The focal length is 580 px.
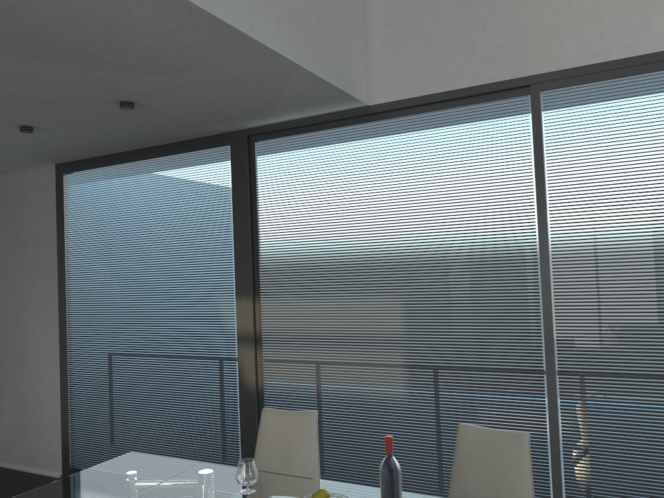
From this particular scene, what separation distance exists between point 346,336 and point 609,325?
1.53 meters

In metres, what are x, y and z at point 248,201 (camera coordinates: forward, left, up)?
(4.06, 0.59, 0.33)

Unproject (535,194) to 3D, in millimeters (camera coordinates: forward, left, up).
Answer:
(3170, -1124, 302)

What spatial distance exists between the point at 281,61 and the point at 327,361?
6.26 ft

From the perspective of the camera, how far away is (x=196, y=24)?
2376mm

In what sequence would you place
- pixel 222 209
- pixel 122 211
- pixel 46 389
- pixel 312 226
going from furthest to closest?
1. pixel 46 389
2. pixel 122 211
3. pixel 222 209
4. pixel 312 226

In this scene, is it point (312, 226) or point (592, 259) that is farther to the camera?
point (312, 226)

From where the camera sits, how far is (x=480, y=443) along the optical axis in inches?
97.1

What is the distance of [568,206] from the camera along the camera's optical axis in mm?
3091

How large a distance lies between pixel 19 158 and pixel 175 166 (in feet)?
4.69

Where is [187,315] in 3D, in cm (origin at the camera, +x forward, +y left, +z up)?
(432, 108, -50)

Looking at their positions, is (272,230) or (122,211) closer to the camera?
(272,230)

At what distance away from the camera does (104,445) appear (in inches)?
185

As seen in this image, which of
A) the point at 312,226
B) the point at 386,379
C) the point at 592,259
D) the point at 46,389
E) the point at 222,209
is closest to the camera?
the point at 592,259

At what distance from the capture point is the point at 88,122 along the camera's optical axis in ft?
12.3

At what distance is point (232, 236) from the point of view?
413 cm

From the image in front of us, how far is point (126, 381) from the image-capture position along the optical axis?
4.58 meters

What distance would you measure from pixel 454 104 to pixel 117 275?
2.96 metres

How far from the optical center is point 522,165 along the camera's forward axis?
3228 millimetres

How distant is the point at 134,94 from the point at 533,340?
103 inches

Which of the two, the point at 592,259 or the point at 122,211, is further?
the point at 122,211

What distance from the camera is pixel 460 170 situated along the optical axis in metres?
3.36

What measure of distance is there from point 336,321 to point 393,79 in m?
1.57
